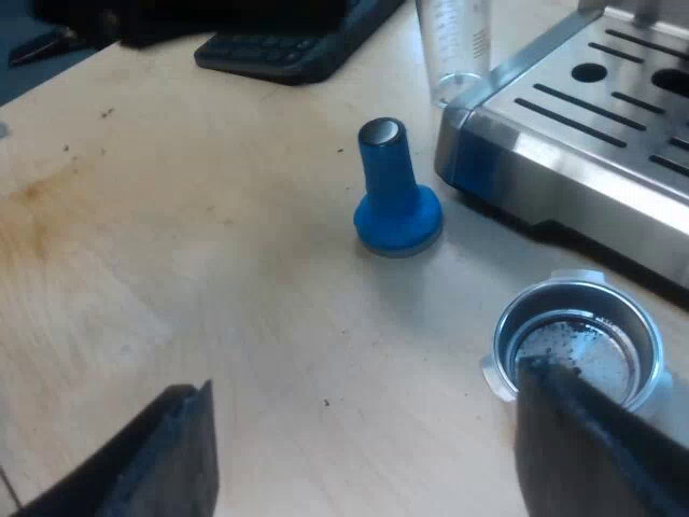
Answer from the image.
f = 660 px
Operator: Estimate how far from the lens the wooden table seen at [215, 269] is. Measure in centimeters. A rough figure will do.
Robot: That's 40 cm.
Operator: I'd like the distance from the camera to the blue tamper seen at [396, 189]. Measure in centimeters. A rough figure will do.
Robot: 34 cm, roughly.
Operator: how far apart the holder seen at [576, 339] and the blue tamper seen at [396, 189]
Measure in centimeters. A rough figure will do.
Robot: Roughly 13 cm in a straight line.
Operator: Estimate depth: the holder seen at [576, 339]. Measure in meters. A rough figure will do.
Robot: Somewhere near 0.26 m.
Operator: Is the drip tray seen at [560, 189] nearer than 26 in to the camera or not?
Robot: Yes
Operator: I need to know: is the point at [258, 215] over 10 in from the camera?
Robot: Yes
